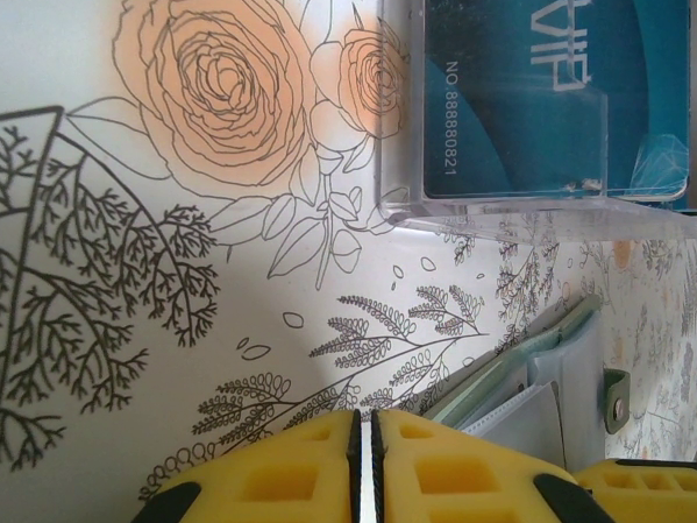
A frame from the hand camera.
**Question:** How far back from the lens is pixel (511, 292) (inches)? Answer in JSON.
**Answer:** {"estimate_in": 6.3}

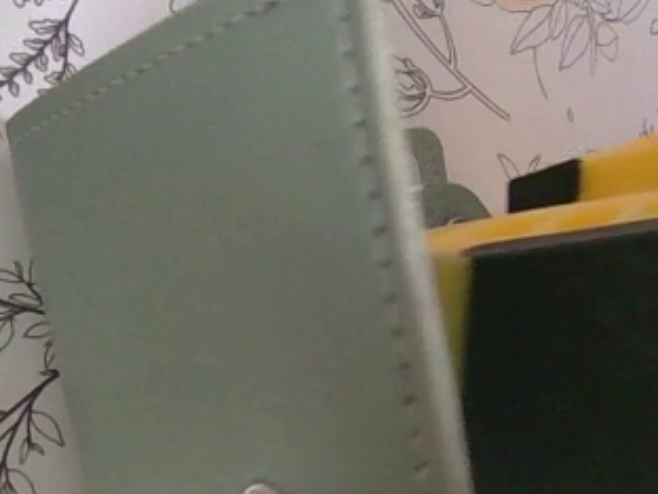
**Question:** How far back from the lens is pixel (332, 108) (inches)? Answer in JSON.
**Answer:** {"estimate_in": 3.0}

